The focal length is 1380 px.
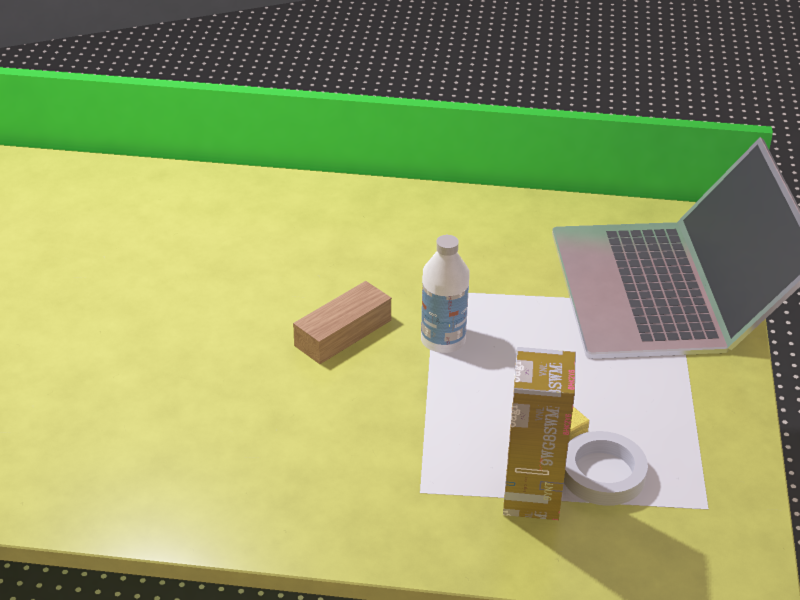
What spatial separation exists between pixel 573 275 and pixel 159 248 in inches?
25.02

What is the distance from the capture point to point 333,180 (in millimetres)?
2280

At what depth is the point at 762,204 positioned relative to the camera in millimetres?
2018

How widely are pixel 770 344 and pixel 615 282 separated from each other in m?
1.117

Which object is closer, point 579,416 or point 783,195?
point 579,416

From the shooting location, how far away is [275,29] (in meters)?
4.143

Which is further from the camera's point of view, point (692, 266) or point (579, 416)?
point (692, 266)

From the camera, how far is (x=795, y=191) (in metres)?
3.515

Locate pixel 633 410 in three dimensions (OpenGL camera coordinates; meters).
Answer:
(0.315, -0.149, -1.863)

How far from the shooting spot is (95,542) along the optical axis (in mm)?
1672

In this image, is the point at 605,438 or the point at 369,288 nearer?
the point at 605,438

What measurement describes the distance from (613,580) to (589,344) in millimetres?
412

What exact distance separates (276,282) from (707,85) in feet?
7.258

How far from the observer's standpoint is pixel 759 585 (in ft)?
5.363

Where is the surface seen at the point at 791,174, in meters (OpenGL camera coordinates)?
(1.014, 0.325, -3.575)

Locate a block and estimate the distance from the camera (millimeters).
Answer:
(342, 322), 1932 millimeters

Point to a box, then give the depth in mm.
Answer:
(539, 432), 1617 mm

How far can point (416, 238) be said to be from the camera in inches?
85.00

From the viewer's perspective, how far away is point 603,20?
4216 mm
